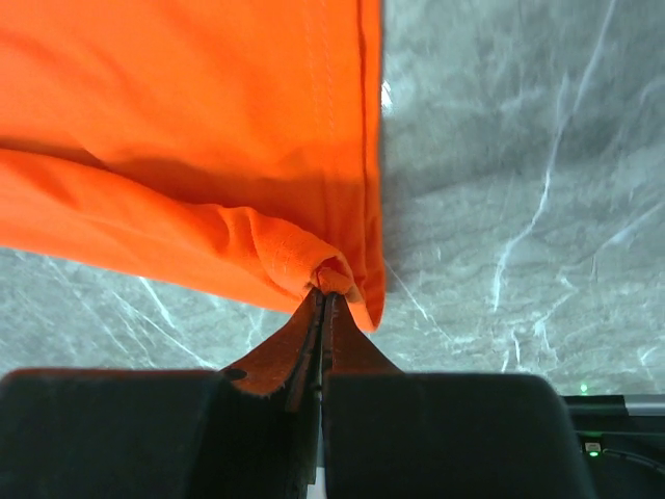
Question: Measure the surface at x=233, y=119 to the surface at x=425, y=327, straight line. No need to be exact.
Answer: ~141 millimetres

Question: Give the depth of the surface at x=456, y=342 relative to the camera. No need to be exact.
Answer: ~219 millimetres

Question: camera distance: the surface at x=574, y=213 less than the surface at x=425, y=327?
Answer: yes

Question: Is the surface at x=233, y=119 farther from the camera than the surface at x=419, y=309?
Answer: no

Question: Can you tell how far the surface at x=73, y=209 is from the camera? No need to be exact.
Answer: ~207 millimetres

Question: Please tell me the depth of the surface at x=594, y=412 as seen from the camera. No need to be exact.
Answer: ~229 millimetres

